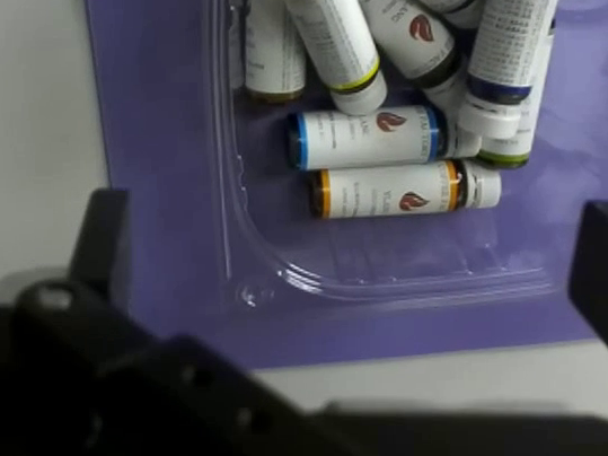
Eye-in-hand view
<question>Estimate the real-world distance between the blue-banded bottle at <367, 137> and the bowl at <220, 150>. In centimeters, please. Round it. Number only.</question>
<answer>6</answer>
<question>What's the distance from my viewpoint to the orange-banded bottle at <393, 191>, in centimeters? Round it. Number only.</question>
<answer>34</answer>
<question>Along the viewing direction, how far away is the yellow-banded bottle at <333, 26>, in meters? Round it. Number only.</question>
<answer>0.30</answer>
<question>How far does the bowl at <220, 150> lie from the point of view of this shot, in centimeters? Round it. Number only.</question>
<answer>36</answer>
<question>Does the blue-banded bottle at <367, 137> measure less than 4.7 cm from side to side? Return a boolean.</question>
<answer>True</answer>
